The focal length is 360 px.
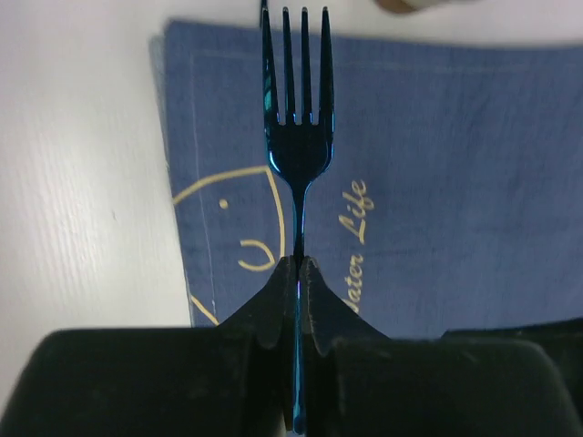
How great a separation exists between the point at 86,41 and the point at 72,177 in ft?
0.325

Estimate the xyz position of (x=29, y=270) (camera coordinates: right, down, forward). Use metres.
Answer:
(-0.217, 0.042, 0.287)

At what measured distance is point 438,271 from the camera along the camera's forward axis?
1.235 feet

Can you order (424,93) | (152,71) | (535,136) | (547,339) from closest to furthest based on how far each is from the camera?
(547,339)
(152,71)
(424,93)
(535,136)

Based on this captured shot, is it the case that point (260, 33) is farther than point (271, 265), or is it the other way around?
point (271, 265)

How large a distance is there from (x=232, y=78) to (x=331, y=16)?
9.0 centimetres

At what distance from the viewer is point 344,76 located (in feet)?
0.943

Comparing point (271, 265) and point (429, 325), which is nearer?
point (271, 265)

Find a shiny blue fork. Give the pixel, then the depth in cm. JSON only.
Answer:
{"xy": [298, 137], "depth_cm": 12.1}

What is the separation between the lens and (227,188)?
0.299 meters

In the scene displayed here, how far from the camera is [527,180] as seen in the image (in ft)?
1.196

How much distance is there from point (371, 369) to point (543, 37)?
39.9 centimetres

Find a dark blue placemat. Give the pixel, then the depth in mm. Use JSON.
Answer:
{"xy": [455, 164], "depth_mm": 339}

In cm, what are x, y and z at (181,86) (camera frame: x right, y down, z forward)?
(-8.5, -9.9, 26.4)

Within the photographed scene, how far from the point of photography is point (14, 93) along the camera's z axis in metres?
0.244

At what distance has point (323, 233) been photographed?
1.090ft

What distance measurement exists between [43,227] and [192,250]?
11.6 centimetres

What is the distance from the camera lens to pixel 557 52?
321 mm

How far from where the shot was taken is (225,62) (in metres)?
0.265
